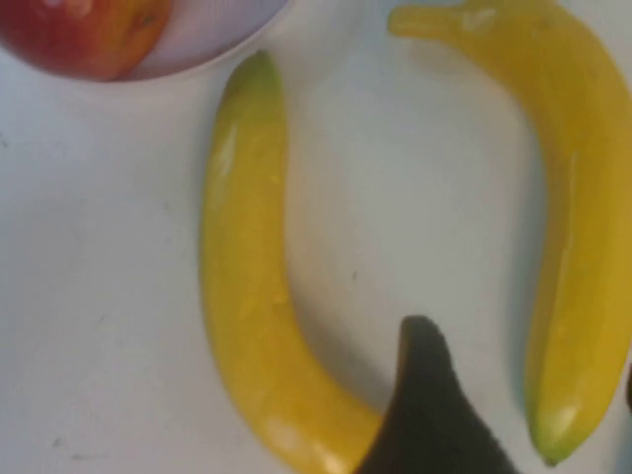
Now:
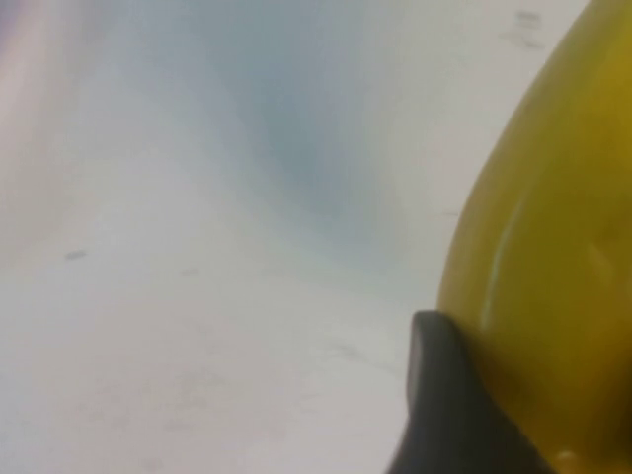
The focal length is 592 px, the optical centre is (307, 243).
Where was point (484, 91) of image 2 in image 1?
out of view
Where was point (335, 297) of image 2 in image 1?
[465, 338]
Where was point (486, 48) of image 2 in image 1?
out of view
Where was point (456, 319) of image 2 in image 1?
on the gripper
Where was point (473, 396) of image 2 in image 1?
on the gripper
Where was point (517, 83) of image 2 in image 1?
out of view
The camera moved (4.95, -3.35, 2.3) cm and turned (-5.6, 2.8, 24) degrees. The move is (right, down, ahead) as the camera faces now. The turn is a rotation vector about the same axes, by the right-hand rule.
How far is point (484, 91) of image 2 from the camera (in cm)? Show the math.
In image 1: out of view, so can't triangulate
Estimated depth ≈ 23.8 cm
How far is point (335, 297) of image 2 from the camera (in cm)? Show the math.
In image 1: (465, 338)
Lens distortion: small
Corrected for the turn = (465, 338) rotated by (5.6, -2.8, -24) degrees = (447, 215)
Parallax in x = 447 - 335 = 112 px
Pixels from centre = 447 - 307 = 140 px
Depth = (focal length · move right - pixels from centre · move ahead) / parallax = (592 · 4.95 - 140 · 2.3) / 112 = (2930.4 - 322) / 112 = 2608.4 / 112 = 23.3 cm
